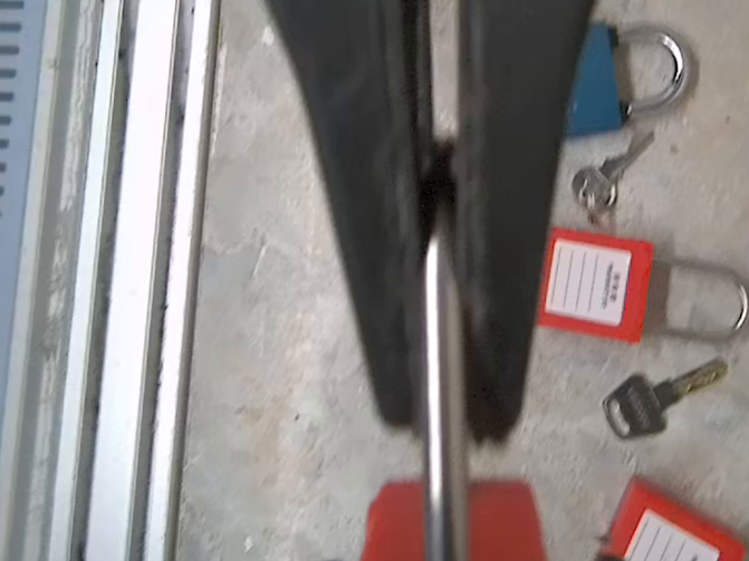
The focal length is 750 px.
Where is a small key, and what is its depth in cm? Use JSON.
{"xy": [636, 406], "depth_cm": 31.2}
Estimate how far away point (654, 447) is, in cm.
31.2
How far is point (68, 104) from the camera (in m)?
0.370
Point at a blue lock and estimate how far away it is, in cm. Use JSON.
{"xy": [598, 108], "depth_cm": 31.4}
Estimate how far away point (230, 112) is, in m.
0.359
